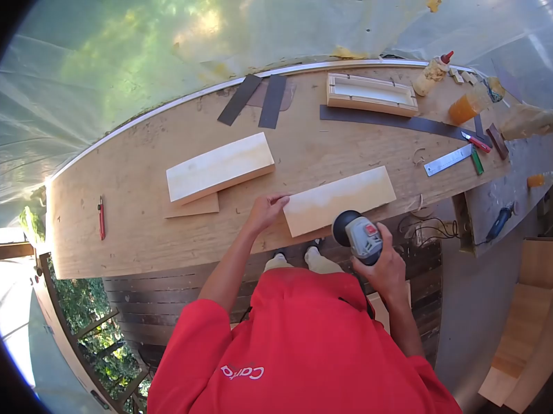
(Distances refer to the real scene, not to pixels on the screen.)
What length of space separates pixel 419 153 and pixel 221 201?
2.062 feet

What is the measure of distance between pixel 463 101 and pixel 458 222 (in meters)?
0.698

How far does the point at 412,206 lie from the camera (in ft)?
1.797

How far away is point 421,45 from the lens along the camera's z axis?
1.475ft

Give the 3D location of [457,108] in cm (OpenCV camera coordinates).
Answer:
(62.8, -34.5, 47.7)

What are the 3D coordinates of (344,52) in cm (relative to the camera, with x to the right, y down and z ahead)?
(20.7, -49.7, 52.5)

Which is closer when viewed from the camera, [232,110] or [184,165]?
[184,165]

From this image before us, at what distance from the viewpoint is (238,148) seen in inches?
20.92

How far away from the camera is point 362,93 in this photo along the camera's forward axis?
0.534 m

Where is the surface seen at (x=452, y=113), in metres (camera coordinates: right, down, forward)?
(0.624, -0.334, 0.511)

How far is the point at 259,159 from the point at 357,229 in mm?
293

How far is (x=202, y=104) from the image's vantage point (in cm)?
61.3

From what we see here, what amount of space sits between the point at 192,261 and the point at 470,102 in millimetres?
1043

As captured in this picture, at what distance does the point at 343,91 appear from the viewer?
53.4cm

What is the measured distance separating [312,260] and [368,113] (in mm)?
780

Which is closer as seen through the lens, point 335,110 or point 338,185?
point 338,185

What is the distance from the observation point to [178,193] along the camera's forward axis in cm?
53.8

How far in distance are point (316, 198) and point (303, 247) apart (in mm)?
908

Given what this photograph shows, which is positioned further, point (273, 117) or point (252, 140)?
point (273, 117)

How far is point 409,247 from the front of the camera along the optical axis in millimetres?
1298

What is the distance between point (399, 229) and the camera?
4.336 ft
